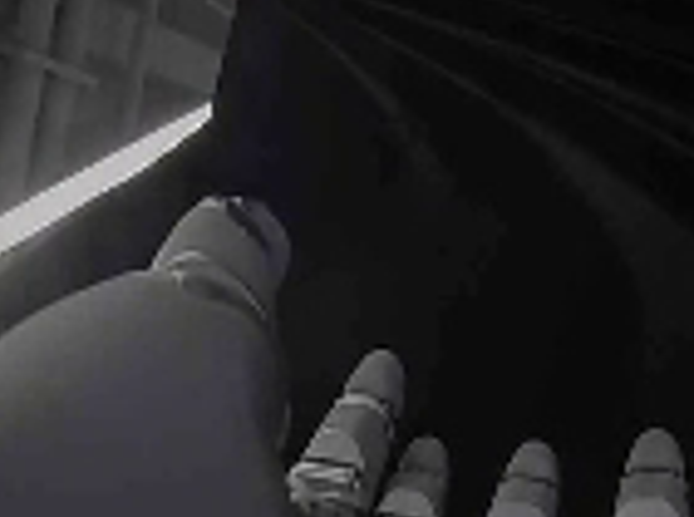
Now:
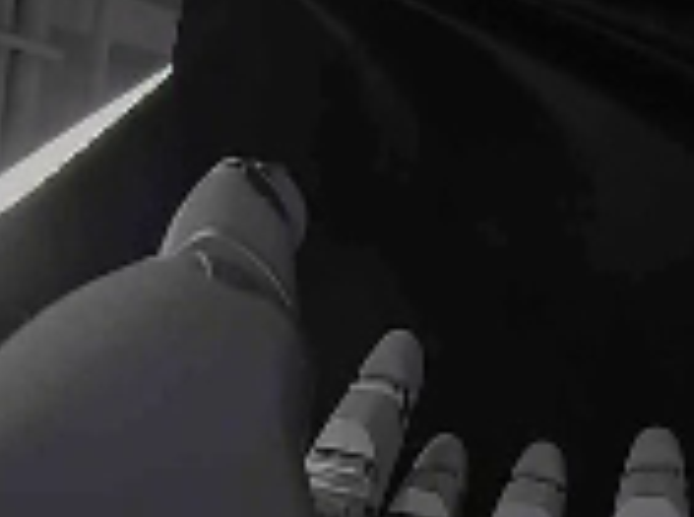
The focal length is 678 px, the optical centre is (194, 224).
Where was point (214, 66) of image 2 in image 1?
[256, 115]
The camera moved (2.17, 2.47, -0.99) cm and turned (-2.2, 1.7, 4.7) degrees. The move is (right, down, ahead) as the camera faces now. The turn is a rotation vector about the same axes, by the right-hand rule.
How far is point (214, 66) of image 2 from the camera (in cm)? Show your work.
In image 1: (256, 115)
Lens distortion: too large to triangulate
Estimated depth ~ 135.8 cm
